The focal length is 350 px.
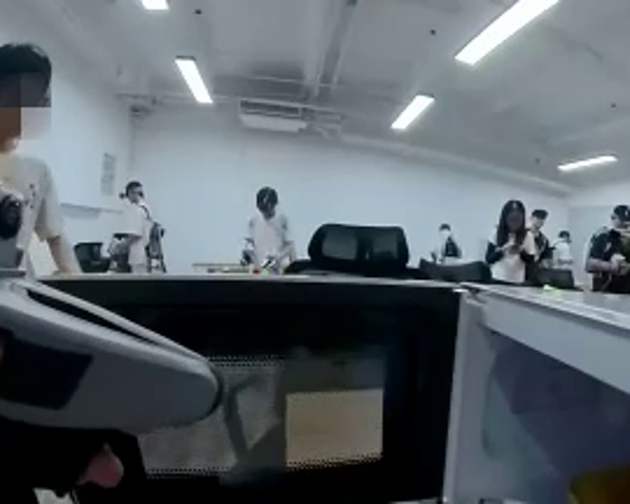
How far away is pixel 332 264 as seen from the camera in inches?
50.16

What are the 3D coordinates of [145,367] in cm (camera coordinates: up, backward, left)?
(-3.4, -11.6, 5.7)

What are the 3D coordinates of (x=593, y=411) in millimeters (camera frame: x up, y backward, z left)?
(-184, -293, -317)

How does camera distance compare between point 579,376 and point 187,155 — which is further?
point 187,155

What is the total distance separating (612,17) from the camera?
88.87 inches

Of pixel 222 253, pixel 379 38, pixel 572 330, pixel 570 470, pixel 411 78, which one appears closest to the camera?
pixel 572 330

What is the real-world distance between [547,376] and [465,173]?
5.673 metres

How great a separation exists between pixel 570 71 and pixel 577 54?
1.090 ft

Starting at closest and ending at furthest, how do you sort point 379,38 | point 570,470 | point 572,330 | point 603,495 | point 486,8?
point 572,330
point 603,495
point 570,470
point 486,8
point 379,38

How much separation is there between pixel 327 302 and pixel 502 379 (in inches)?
7.34

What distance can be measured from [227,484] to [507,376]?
0.921ft

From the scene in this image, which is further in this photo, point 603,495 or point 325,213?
point 325,213

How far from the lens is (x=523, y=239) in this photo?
8.359 feet

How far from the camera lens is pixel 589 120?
158.94 inches

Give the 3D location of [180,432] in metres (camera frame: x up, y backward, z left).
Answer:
(-0.141, -0.285, 0.121)

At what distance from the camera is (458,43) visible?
3537 mm

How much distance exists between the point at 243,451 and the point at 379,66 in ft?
15.862

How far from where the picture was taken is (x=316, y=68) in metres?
4.572

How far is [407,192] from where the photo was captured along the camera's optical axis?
531.6 centimetres

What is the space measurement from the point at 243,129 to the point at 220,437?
5538 mm

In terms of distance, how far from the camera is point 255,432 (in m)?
0.287

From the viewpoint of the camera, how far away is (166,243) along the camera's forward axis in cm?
516.7

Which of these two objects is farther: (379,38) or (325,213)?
(325,213)
